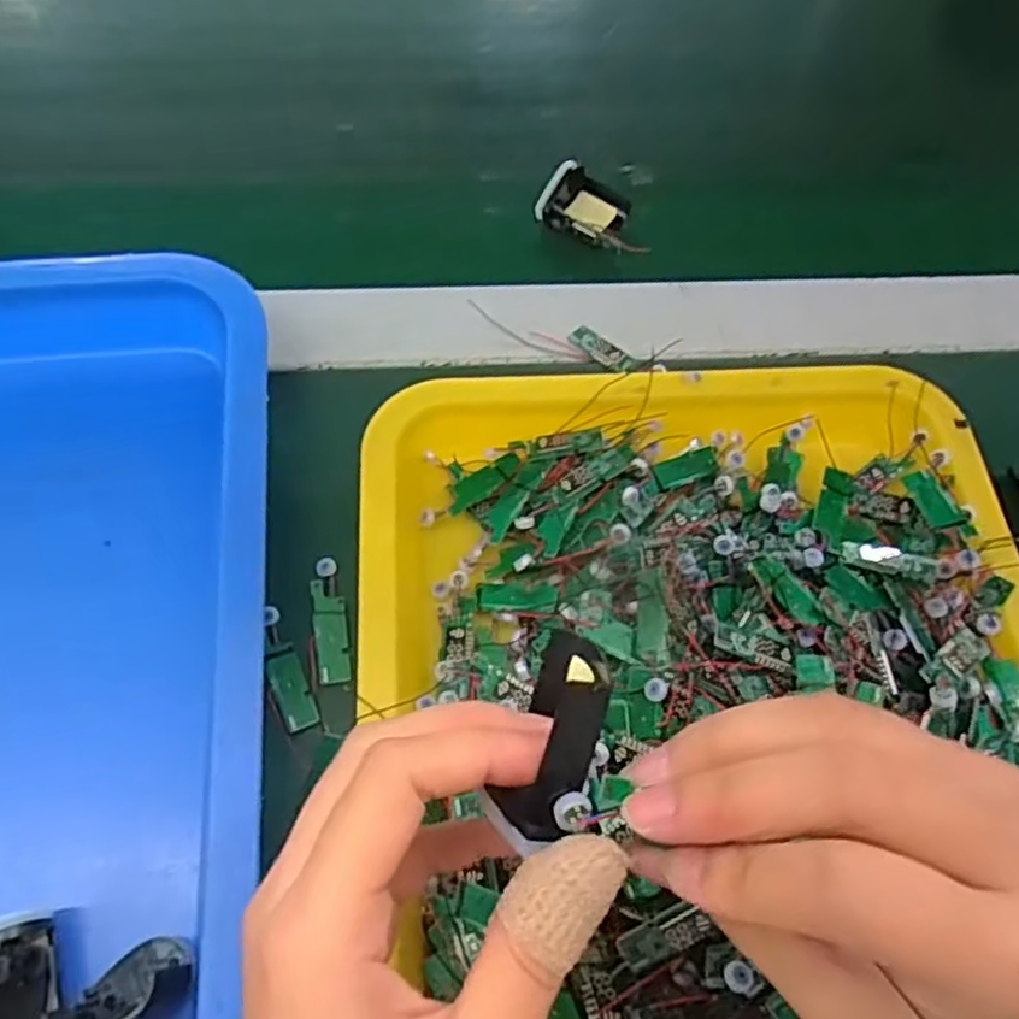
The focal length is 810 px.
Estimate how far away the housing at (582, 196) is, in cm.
44.4
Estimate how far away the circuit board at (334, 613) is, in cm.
33.1
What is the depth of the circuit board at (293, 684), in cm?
31.8
